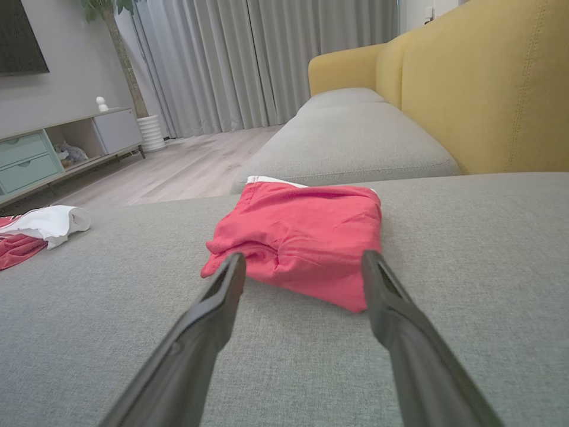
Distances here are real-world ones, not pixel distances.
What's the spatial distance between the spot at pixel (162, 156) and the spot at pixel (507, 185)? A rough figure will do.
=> 3.2 m.
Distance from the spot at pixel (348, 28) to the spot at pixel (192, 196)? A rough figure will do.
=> 2.8 m.
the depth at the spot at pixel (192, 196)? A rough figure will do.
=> 1.8 m.
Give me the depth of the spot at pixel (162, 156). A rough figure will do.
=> 3.1 m.
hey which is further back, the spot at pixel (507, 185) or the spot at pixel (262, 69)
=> The spot at pixel (262, 69).
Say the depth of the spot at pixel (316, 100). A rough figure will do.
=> 2.3 m.
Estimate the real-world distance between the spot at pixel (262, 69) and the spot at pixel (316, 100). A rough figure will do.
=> 1.7 m.
